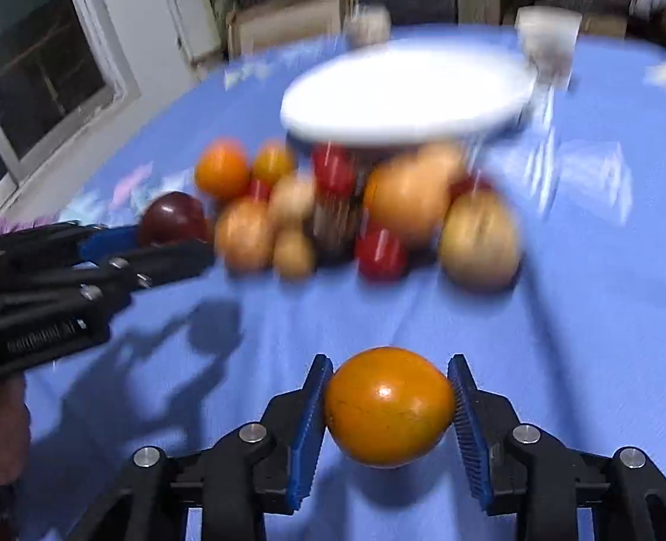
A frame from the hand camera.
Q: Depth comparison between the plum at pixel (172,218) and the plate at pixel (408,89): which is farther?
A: The plate
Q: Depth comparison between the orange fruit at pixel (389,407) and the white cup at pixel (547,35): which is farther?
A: The white cup
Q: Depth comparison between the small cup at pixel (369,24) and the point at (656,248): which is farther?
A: The small cup at pixel (369,24)
